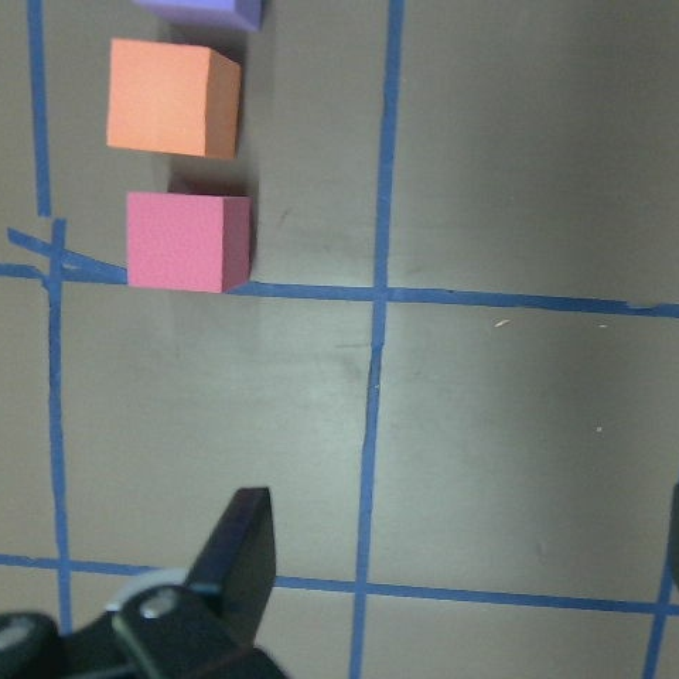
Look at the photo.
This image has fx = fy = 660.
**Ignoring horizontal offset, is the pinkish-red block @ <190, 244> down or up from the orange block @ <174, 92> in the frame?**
down

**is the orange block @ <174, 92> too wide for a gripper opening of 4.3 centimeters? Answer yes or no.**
yes

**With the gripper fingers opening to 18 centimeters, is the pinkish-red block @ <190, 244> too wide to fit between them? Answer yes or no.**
no

